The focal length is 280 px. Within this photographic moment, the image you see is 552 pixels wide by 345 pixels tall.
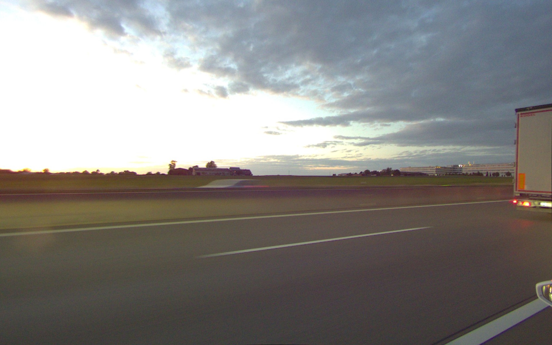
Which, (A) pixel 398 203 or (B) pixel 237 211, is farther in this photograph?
(A) pixel 398 203

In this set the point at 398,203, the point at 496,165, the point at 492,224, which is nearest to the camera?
the point at 492,224

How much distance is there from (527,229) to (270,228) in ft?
25.5

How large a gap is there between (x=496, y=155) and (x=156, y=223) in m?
11.5

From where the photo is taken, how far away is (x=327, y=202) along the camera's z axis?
12143 millimetres

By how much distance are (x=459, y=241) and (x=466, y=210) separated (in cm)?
714

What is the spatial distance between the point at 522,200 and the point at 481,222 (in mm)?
1549

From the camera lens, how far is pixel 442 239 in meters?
6.68

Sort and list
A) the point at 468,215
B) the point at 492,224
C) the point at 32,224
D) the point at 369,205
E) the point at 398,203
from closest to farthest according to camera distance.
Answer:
1. the point at 32,224
2. the point at 492,224
3. the point at 468,215
4. the point at 369,205
5. the point at 398,203

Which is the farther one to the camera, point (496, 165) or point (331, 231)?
point (496, 165)

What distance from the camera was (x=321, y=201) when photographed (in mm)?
11967

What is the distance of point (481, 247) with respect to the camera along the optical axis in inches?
240

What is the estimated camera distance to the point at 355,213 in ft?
34.9

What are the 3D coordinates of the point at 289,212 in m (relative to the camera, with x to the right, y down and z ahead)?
(0.45, 1.40, 10.82)

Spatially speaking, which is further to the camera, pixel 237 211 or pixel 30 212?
pixel 237 211

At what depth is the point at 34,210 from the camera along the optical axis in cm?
725

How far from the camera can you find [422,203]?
15.2 meters

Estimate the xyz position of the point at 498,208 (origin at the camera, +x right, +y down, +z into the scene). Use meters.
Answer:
(10.67, 1.56, 13.71)

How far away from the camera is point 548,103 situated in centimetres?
881

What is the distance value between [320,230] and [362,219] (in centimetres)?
260

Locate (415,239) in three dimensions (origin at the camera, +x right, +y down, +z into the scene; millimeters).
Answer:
(3247, 1474, 6669)

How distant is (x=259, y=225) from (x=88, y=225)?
457 cm

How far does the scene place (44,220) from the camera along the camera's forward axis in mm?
7262
